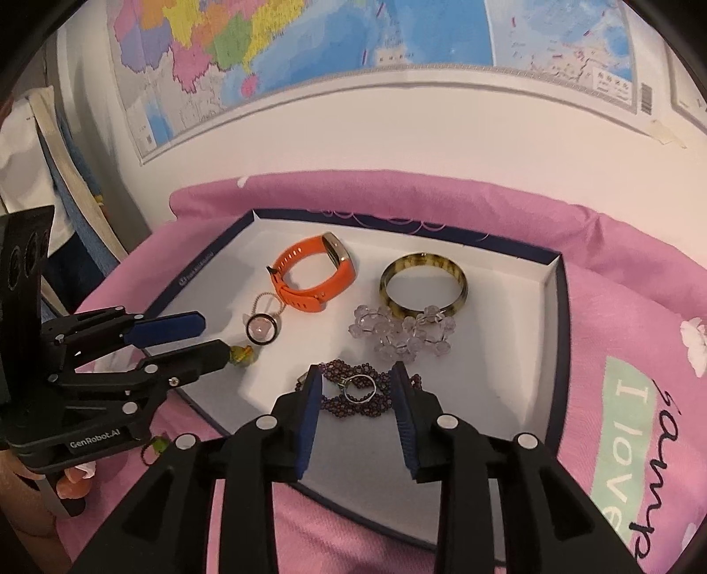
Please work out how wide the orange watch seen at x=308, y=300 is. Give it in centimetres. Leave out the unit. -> 6.0
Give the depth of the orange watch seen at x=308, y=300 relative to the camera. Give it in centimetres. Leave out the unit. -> 17.9
